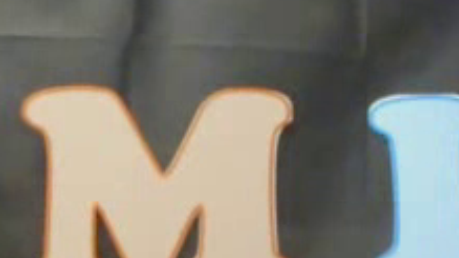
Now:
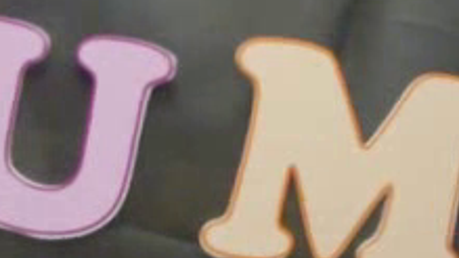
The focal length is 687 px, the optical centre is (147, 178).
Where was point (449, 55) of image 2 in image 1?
[240, 68]
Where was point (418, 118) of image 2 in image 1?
[215, 136]
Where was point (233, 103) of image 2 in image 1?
[30, 157]
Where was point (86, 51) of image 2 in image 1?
out of view
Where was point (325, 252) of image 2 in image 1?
out of view
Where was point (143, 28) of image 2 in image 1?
out of view
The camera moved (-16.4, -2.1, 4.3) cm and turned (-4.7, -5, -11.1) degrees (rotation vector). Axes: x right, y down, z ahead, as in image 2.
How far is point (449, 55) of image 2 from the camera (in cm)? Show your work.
Same point in image 1: (240, 68)
Lens distortion: too large to triangulate
Estimated depth ≈ 84.0 cm
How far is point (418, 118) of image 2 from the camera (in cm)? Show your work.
Same point in image 1: (215, 136)
Lens distortion: too large to triangulate
Estimated depth ≈ 83.6 cm
